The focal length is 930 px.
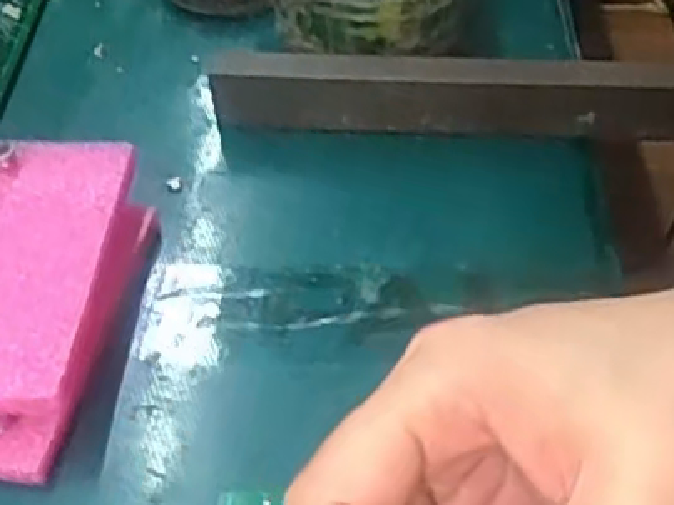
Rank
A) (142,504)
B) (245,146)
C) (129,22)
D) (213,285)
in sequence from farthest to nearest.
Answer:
1. (129,22)
2. (245,146)
3. (213,285)
4. (142,504)

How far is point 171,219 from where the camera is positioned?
374 millimetres

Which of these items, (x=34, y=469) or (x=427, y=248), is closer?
(x=34, y=469)

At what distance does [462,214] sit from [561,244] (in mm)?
41

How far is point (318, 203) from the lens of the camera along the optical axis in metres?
0.378

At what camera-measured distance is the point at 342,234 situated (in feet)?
1.197

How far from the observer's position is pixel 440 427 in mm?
189

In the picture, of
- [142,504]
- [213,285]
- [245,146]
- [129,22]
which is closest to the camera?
[142,504]

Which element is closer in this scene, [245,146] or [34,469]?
[34,469]

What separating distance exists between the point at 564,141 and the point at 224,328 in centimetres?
16.5

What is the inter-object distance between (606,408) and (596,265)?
0.590 ft

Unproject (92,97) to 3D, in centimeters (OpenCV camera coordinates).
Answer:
(-10.9, -7.0, 42.6)

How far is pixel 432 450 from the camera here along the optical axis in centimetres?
18.9

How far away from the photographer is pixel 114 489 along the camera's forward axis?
0.302 m

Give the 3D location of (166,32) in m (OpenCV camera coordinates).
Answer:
(-0.081, -0.105, 0.451)

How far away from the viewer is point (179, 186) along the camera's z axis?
1.266ft

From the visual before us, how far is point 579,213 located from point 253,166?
13.7 centimetres

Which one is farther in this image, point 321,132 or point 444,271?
point 321,132

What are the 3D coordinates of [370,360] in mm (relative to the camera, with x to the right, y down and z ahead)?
(12, 37, 326)

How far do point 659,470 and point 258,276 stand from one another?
0.203m

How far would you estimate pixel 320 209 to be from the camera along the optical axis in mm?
376

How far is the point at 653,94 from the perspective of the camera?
1.221ft
